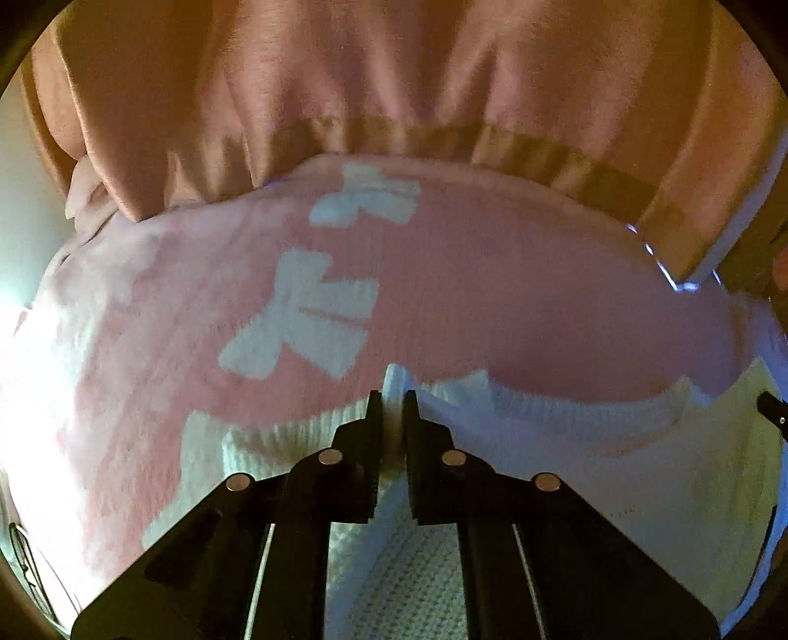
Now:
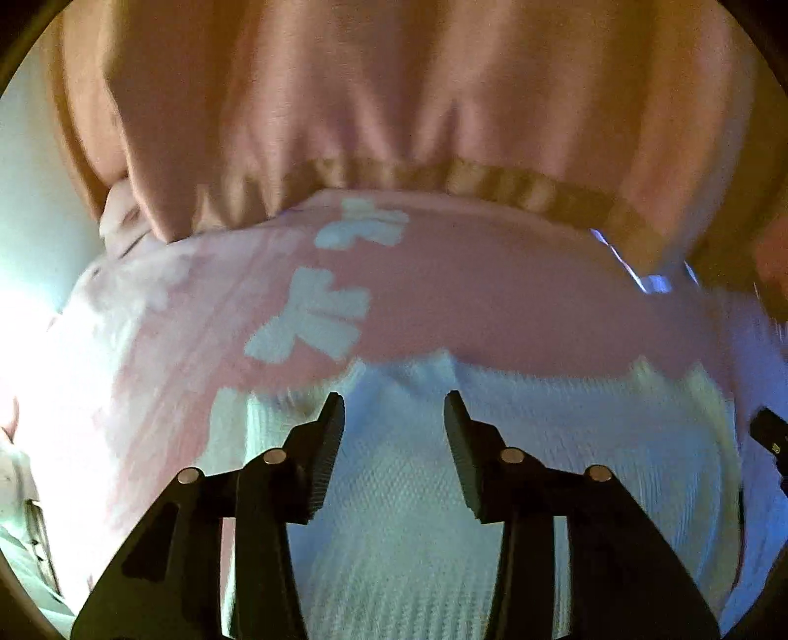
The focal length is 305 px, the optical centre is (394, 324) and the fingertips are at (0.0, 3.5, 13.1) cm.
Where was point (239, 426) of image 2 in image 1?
[215, 463]
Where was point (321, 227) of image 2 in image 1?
[316, 199]
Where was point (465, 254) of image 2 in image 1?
[492, 238]
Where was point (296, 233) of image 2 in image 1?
[285, 206]
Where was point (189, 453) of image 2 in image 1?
[160, 491]
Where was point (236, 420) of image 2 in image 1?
[210, 455]
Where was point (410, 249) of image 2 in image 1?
[424, 229]
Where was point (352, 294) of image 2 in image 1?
[354, 286]
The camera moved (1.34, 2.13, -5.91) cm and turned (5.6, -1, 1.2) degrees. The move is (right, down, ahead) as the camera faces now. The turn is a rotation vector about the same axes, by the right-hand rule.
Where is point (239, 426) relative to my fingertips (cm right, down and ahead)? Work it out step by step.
Match in image 1: (215, 463)
Lens distortion: too large to triangulate
Depth by eye ≈ 19.7 cm
Right of the camera ≈ -11.5 cm
Down from the camera ≈ 7.7 cm
Offset = (right, down, depth) − fingertips = (-11.5, 7.7, 19.7) − (0.0, 3.5, 13.1) = (-11.5, 4.2, 6.6) cm
Between the fingers? no
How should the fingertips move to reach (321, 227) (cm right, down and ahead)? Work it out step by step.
Match in image 1: (316, 199)
Lens distortion: small
Without the rotation = (316, 199) rotated by (-5.6, 1, -1.2) degrees = (322, 235)
Parallax in y = 235 − 227 = 8 px, too small to triangulate
Depth by eye ≈ 33.6 cm
Right of the camera ≈ -8.5 cm
Down from the camera ≈ -11.3 cm
Offset = (right, down, depth) − fingertips = (-8.5, -11.3, 33.6) − (0.0, 3.5, 13.1) = (-8.5, -14.8, 20.5) cm
Between the fingers? no
